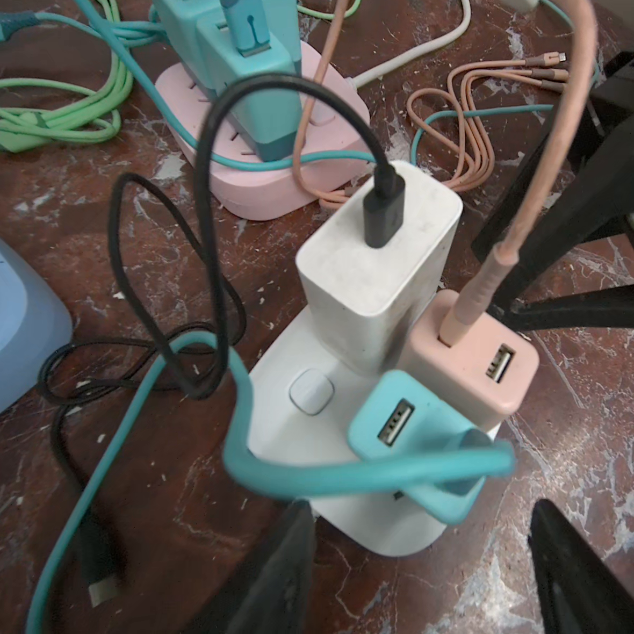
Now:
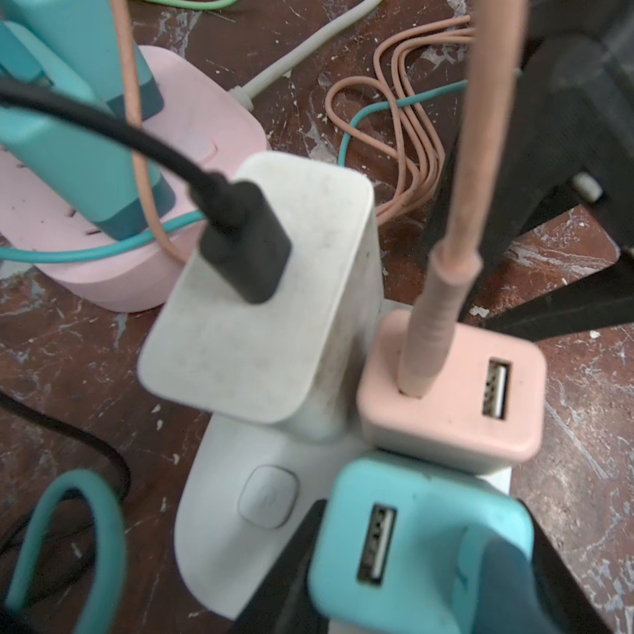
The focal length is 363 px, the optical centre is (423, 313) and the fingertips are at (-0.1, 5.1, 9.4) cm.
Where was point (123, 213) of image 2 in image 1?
[278, 141]
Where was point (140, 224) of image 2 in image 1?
[285, 152]
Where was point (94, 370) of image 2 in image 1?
[219, 254]
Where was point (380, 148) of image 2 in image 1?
[446, 143]
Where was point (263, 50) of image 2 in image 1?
[363, 56]
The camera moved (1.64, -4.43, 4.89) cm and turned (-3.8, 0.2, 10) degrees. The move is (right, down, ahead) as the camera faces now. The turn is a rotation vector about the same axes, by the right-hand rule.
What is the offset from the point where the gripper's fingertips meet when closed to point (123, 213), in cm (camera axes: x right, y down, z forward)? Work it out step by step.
In image 1: (278, 141)
Lens distortion: small
Corrected for the turn = (278, 141) rotated by (3.8, -0.2, -10) degrees = (241, 140)
Parallax in x = 241 - 123 = 118 px
Pixels from centre = 241 - 423 = -182 px
Depth = (focal length × move right - pixels from centre × move ahead) / parallax = (363 × 1.64 - (-182) × 4.89) / 118 = (595.32 - (-889.98)) / 118 = 1485.3 / 118 = 12.6 cm
Right of the camera ≈ -10.5 cm
Down from the camera ≈ -3.3 cm
From the fingertips = (right, down, depth) - fingertips = (-10.5, -3.3, 12.6) - (-0.1, 5.1, 9.4) = (-10.4, -8.4, 3.2) cm
If I closed now, would that point be between the fingertips? no
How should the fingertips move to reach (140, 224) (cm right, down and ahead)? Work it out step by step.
In image 1: (285, 152)
Lens distortion: small
Corrected for the turn = (285, 152) rotated by (3.8, -0.2, -10) degrees = (251, 150)
Parallax in x = 251 - 140 = 111 px
Pixels from centre = 251 - 423 = -172 px
Depth = (focal length × move right - pixels from centre × move ahead) / parallax = (363 × 1.64 - (-172) × 4.89) / 111 = (595.32 - (-841.08)) / 111 = 1436.4 / 111 = 12.9 cm
Right of the camera ≈ -10.1 cm
Down from the camera ≈ -3.0 cm
From the fingertips = (right, down, depth) - fingertips = (-10.1, -3.0, 12.9) - (-0.1, 5.1, 9.4) = (-10.0, -8.1, 3.5) cm
If I closed now, would that point be between the fingertips? no
